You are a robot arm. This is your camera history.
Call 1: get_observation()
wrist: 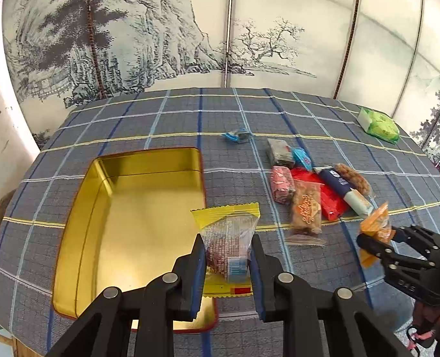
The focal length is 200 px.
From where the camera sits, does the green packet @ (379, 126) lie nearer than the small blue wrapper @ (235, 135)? No.
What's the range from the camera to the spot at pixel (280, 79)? About 69.9 cm.
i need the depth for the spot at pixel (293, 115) 48.5 cm.
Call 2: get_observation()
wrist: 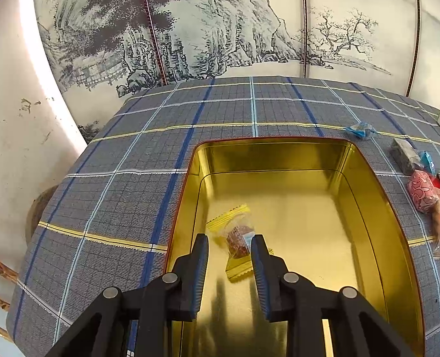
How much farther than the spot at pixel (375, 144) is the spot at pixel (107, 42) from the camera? The spot at pixel (107, 42) sits 24.0 cm further back.
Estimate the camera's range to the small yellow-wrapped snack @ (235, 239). I'd say 15.4 cm.
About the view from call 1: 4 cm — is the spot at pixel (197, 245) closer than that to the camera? No.
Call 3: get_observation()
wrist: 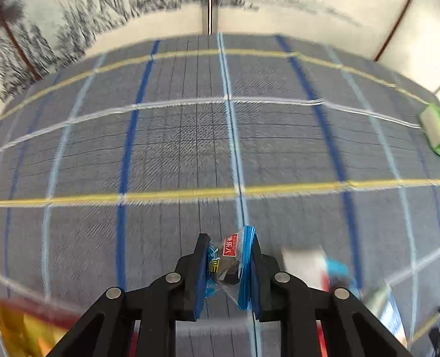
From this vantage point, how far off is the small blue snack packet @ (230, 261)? The camera is 9.5 cm from the small blue snack packet @ (230, 261).
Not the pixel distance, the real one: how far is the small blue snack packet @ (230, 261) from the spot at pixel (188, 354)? They're about 10.4 cm apart.
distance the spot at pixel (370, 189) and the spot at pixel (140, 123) That's roughly 25.7 cm.
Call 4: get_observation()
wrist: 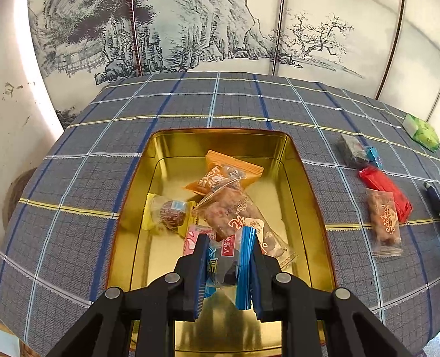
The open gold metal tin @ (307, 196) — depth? Maybe 18.5 cm.
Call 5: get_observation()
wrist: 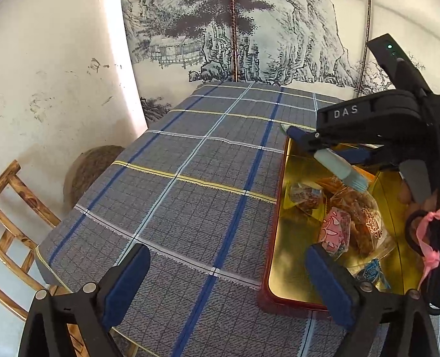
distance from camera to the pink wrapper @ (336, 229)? I'd estimate 16.5 cm.
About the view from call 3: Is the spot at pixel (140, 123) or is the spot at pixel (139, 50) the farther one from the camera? Probably the spot at pixel (139, 50).
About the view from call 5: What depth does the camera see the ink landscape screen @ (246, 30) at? The ink landscape screen @ (246, 30) sits about 56.7 cm away.
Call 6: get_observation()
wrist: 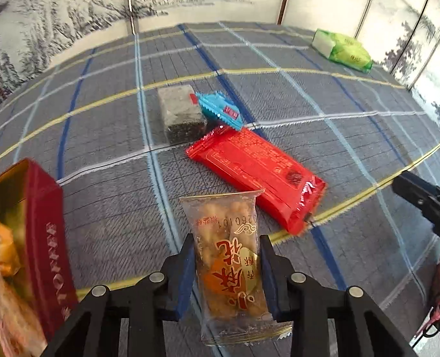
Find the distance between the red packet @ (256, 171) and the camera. Maybe 15.4 cm.
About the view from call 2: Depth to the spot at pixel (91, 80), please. Looks like 58.6 cm.
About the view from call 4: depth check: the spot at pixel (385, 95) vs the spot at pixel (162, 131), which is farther The spot at pixel (385, 95), by depth.
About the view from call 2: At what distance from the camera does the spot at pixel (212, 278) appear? About 15.3 cm.
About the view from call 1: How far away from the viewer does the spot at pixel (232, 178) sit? It's about 31.1 cm away.
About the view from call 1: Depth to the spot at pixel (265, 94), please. The spot at pixel (265, 94) sits about 57.9 cm away.
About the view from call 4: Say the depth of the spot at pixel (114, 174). It's roughly 25.7 cm from the lens.
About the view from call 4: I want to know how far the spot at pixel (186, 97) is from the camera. It's roughly 41.4 cm from the lens.
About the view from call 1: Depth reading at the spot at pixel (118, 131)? Roughly 41.1 cm.
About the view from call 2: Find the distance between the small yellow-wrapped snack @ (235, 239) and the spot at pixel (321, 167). Close to 13.8 cm.
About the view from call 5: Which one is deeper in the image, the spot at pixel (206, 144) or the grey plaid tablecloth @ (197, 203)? Farther: the spot at pixel (206, 144)
